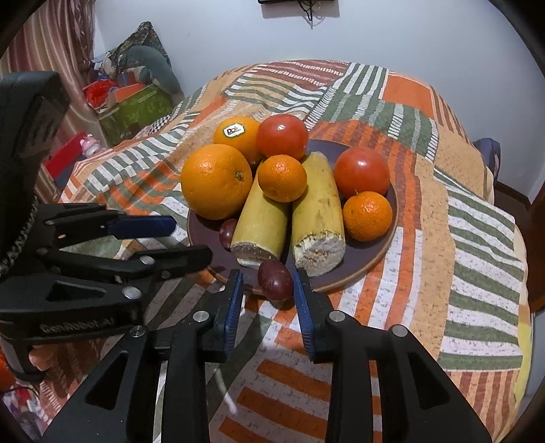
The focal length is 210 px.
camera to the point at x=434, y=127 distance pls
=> The distance from the camera to the point at x=434, y=127 comes out to 24.1 centimetres.
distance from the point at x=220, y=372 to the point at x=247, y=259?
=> The point at x=220, y=372 and the point at x=247, y=259 sit about 8.0 centimetres from each other.
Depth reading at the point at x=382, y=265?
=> The point at x=382, y=265 is at a depth of 13.5 centimetres.
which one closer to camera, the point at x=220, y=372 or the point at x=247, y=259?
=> In the depth comparison of the point at x=220, y=372 and the point at x=247, y=259, the closer one is the point at x=220, y=372.
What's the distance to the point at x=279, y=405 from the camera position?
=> From the lens, the point at x=279, y=405 is about 8.4 centimetres away.
